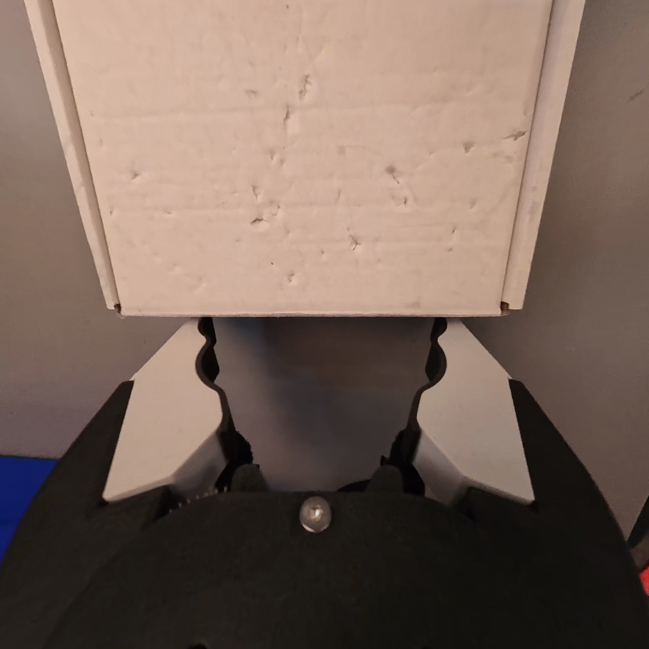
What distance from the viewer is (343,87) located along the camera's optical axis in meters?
0.081

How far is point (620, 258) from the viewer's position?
140 millimetres

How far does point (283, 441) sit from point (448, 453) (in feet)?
0.460

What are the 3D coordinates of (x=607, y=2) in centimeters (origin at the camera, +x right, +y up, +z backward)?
(11.8, 13.4, -11.3)

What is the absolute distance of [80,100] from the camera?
8.5 cm

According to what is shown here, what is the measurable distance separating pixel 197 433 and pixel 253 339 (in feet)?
0.319

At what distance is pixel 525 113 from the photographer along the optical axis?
0.264 feet

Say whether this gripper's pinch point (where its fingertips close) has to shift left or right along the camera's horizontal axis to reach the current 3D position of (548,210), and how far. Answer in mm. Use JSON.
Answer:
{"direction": "right", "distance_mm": 112}

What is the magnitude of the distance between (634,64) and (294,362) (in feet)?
0.691

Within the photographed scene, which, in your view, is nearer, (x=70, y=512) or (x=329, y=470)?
(x=70, y=512)

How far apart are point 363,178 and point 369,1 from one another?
44 millimetres

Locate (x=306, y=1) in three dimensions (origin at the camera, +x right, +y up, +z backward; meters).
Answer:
(-0.005, 0.090, -0.076)

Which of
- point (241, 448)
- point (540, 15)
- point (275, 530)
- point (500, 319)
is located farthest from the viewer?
point (241, 448)

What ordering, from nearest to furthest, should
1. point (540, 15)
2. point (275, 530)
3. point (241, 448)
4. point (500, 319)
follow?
1. point (275, 530)
2. point (540, 15)
3. point (500, 319)
4. point (241, 448)

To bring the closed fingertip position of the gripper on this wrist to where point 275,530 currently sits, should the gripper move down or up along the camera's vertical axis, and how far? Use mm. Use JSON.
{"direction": "down", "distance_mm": 51}

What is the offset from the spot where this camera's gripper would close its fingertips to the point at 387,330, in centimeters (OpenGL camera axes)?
(3.7, -1.8, -0.5)

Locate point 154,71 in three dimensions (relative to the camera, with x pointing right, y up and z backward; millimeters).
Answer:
(-52, 76, -82)

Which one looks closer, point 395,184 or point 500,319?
point 395,184

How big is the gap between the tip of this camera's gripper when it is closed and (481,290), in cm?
8.0

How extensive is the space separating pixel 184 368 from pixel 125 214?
0.058 metres

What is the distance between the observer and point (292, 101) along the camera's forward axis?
0.083 m

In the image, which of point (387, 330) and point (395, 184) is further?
point (387, 330)

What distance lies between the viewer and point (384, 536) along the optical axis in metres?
0.047

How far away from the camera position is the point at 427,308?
99 millimetres

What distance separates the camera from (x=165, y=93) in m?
0.084

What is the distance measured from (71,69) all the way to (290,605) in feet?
0.479

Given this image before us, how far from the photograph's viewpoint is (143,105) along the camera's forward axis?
0.085m
